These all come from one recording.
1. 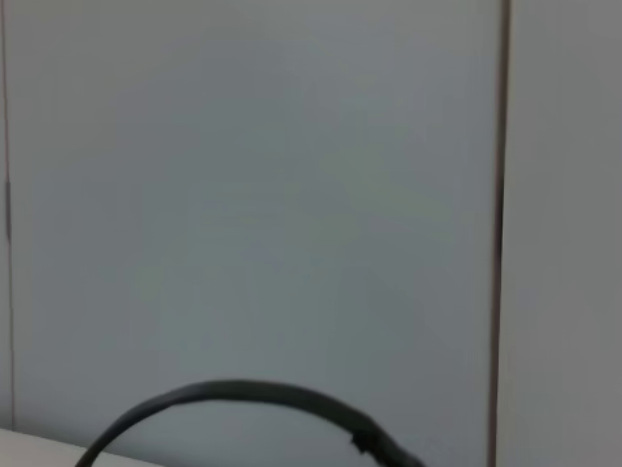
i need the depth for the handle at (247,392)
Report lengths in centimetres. The handle at (247,392) is at a depth of 54.6 cm.
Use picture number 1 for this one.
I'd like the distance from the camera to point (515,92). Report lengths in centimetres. The camera sees point (515,92) at a depth of 44.7 cm.
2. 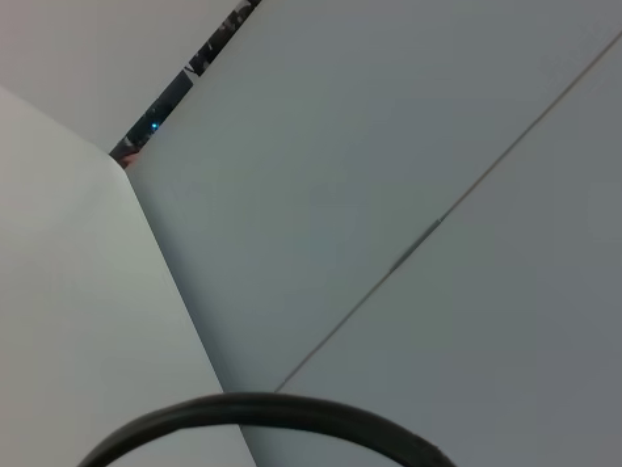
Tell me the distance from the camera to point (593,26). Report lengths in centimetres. Point (593,26) appears at a camera distance of 51.5 cm.
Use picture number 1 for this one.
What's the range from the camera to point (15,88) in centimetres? The camera's distance to point (15,88) comes out to 61.6 cm.
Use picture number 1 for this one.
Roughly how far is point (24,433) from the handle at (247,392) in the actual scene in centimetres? The real-world distance between point (24,433) and the handle at (247,392) is approximately 21.9 cm.
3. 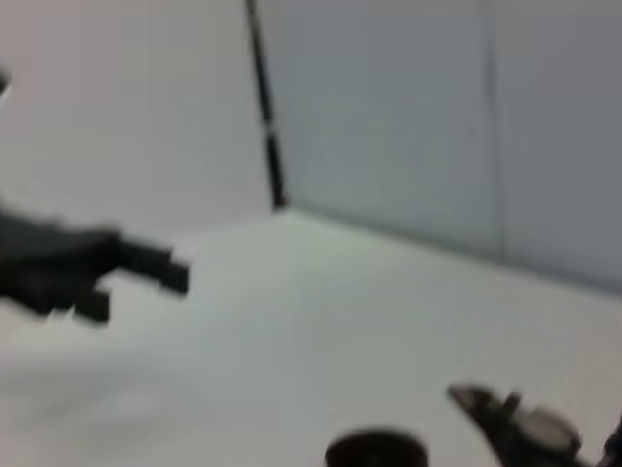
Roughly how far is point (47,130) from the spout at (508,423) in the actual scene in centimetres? The real-world distance between point (47,130) and the spout at (508,423) is approximately 69.1 cm.
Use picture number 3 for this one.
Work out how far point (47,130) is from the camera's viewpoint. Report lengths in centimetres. In camera coordinates, point (47,130) has a depth of 87.7 cm.
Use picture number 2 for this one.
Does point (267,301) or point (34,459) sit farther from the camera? For point (267,301) versus point (34,459), the deeper object is point (267,301).
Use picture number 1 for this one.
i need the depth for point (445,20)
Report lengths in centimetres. Looking through the camera, point (445,20) is about 46.2 cm away.
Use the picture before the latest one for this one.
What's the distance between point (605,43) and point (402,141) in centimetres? Point (605,43) and point (402,141) are 15.2 cm apart.
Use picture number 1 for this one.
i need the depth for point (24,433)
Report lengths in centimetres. The distance from the camera to point (24,433) is 64.2 cm.
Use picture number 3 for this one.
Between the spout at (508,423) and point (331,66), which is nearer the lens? Depth-wise, of point (331,66) and the spout at (508,423), the nearer is the spout at (508,423).
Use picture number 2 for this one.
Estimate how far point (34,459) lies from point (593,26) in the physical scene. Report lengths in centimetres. Going straight from point (593,26) to point (34,459) covers 41.5 cm.
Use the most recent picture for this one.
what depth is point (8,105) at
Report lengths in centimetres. The depth of point (8,105) is 85.2 cm.
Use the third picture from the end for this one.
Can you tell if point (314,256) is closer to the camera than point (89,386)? Yep.
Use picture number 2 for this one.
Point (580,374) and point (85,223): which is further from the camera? Of point (580,374) and point (85,223), the one farther from the camera is point (85,223).
